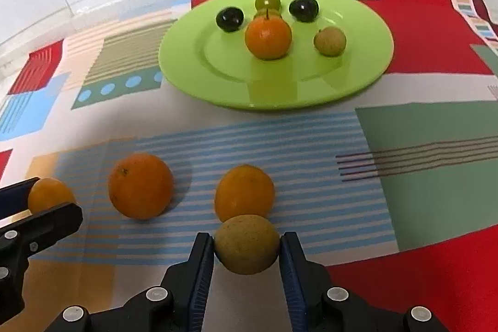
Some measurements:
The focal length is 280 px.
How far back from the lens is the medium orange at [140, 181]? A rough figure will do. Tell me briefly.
About 148 mm.
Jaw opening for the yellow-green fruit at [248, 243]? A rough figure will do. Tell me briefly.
Looks like 26 mm.
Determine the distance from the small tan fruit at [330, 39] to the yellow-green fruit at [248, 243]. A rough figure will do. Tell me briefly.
Around 181 mm.
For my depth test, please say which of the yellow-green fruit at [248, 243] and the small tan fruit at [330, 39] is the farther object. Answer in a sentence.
The small tan fruit sits farther back.
